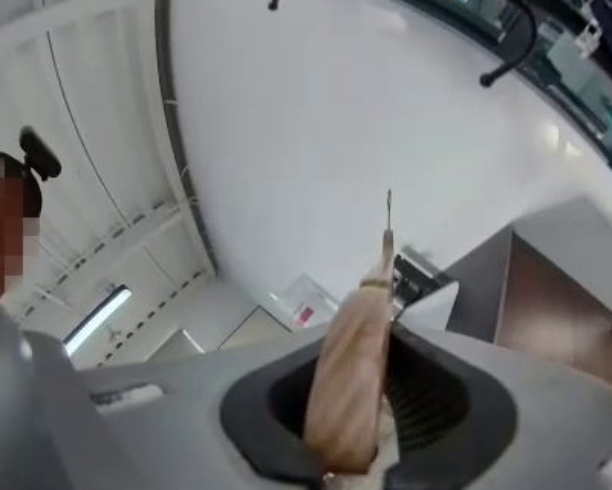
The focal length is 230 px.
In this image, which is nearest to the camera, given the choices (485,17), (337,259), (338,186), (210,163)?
(485,17)

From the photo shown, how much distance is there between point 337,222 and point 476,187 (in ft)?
2.019

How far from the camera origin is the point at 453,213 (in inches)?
23.27

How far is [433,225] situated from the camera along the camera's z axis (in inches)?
26.39

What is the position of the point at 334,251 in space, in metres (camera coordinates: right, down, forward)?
(0.141, 0.037, 1.186)

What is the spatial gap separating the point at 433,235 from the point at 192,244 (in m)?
3.154

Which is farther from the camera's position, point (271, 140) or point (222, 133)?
point (222, 133)

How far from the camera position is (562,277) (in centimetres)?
40.2

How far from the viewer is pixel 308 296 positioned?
1609mm

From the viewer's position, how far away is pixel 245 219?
1.753 meters

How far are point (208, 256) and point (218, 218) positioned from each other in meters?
1.330

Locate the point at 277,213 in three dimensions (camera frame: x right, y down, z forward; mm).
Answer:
(-164, -176, 1346)

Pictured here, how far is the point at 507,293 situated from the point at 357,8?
0.775m

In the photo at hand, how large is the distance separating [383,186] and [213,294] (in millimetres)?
3478

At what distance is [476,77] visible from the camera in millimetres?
323

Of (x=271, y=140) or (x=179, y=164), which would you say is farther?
(x=179, y=164)

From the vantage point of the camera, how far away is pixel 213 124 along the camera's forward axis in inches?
49.91

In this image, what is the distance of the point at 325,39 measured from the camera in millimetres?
513

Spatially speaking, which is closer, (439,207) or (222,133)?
(439,207)

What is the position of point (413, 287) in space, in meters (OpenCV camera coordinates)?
(0.408, 0.176, 0.835)

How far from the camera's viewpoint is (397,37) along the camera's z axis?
0.385 meters

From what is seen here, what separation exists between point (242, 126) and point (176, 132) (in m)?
1.032

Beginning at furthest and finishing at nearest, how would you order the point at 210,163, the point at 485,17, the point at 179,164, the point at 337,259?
the point at 179,164, the point at 210,163, the point at 337,259, the point at 485,17
